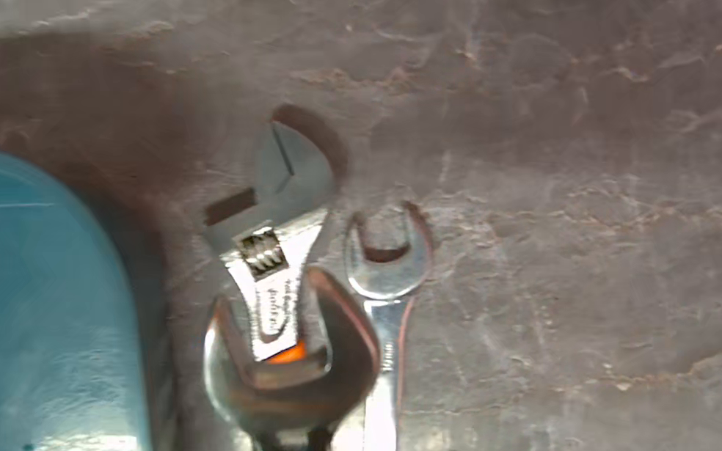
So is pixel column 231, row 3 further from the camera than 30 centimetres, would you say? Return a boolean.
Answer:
False
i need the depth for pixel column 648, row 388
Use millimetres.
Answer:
It's about 222 millimetres away.
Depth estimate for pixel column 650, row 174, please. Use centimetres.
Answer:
It's roughly 21.6 centimetres from the lens.
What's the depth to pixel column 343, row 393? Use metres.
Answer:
It's about 0.082 metres away.
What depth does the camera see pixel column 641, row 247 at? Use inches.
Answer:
Roughly 8.6 inches.
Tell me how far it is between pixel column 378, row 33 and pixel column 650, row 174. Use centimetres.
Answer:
Somewhere around 11.9 centimetres.
